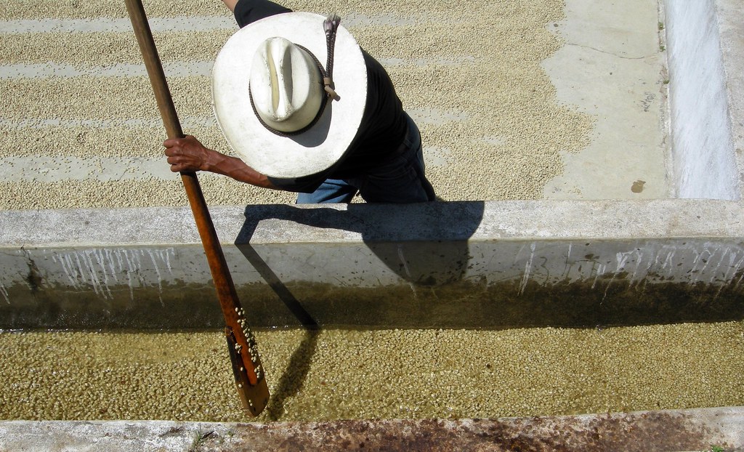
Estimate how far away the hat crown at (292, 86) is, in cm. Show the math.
Edge pixels: (284, 38), (284, 133)
True size ≈ 30.1 cm
Size in pixels = 133 - 38 = 95 px
Focal length ≈ 600 px
Depth = focal length × true size / size in pixels = 600 × 30.1 / 95 = 190.1 cm
